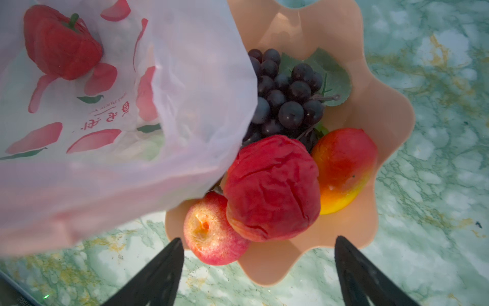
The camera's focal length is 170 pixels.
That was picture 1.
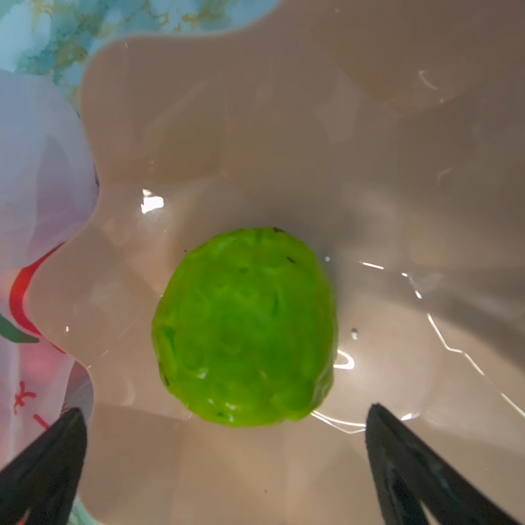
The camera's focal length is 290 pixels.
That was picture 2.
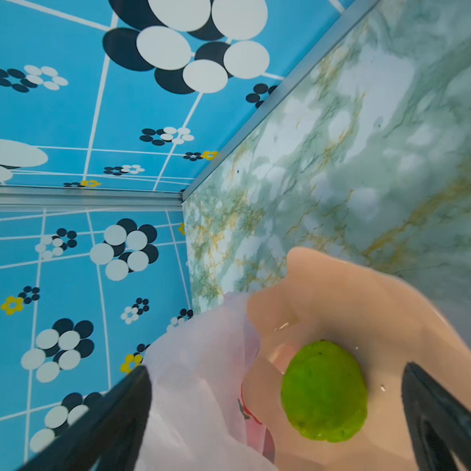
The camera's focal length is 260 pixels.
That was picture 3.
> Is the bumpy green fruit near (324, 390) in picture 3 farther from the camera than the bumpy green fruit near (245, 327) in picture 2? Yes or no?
Yes.
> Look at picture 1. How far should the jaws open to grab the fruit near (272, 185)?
58 mm.
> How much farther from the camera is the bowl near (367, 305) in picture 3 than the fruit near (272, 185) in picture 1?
110 mm.
